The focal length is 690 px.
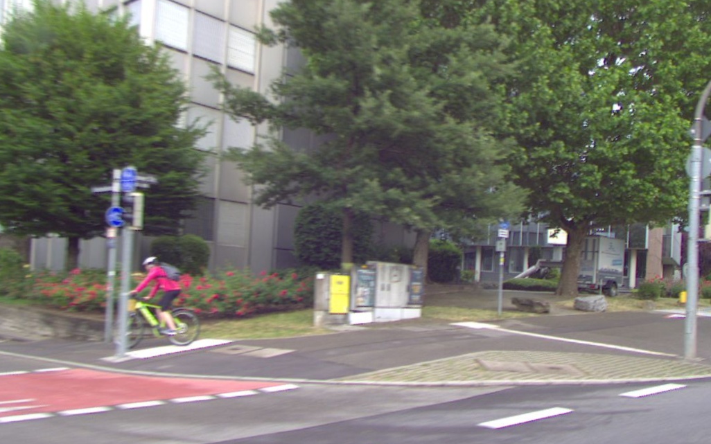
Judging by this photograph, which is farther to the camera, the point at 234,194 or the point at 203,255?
the point at 234,194

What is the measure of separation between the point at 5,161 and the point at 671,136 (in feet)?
66.2

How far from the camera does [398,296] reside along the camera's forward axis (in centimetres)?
1749

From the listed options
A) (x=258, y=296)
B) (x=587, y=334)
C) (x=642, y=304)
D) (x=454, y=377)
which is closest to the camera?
(x=454, y=377)

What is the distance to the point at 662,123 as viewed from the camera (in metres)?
23.4

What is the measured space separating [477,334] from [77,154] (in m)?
10.4

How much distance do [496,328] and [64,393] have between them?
10132 mm

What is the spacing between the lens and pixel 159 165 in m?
18.8

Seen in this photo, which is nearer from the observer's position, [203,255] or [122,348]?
[122,348]

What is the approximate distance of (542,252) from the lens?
43.5 metres

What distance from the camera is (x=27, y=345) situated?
48.2 ft

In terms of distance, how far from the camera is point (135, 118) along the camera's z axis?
18087 millimetres

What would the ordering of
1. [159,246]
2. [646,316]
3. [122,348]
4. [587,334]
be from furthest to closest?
[159,246] > [646,316] > [587,334] > [122,348]

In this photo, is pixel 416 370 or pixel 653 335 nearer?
pixel 416 370

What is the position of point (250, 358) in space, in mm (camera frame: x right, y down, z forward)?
(-1777, 2222, 11462)

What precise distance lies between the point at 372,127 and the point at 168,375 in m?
7.52

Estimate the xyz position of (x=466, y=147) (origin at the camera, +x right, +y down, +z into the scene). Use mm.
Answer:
(2726, -1747, 17190)

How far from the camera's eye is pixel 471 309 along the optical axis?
67.4 ft

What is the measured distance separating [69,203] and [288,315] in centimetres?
640

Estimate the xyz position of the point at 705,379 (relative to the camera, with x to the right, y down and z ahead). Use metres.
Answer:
(5.23, 2.28, 10.35)

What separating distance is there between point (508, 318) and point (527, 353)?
623 cm

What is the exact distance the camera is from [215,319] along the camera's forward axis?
16.7m

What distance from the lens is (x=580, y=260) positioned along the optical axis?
92.0ft
